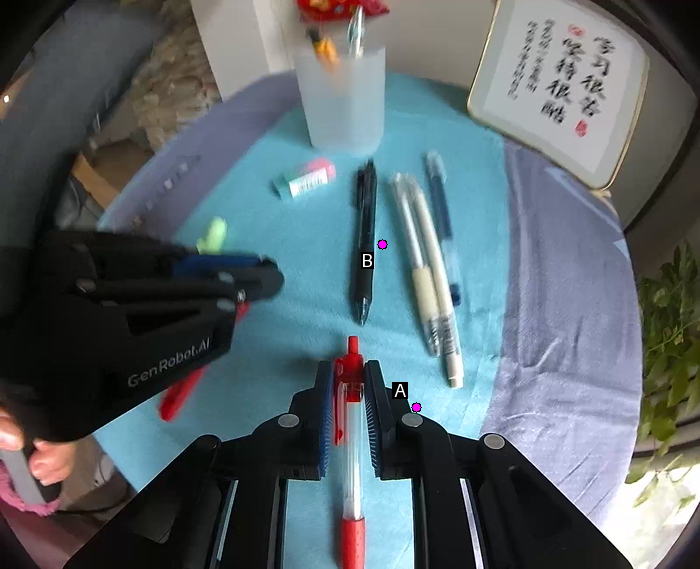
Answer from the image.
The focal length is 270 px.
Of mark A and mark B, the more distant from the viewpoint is mark B.
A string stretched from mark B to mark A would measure 10.0 cm.
